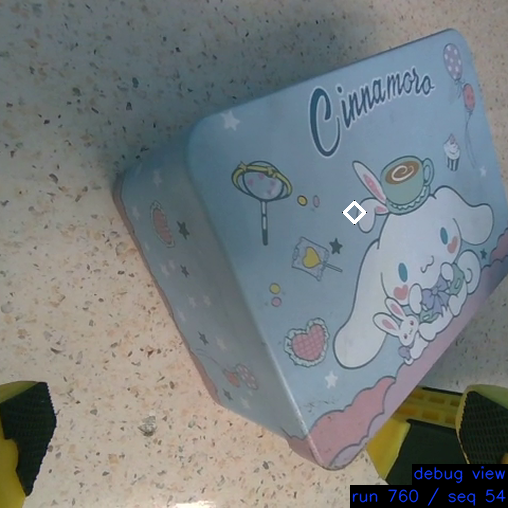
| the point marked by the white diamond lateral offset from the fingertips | 3.7 cm to the right |
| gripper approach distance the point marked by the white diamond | 7.5 cm |
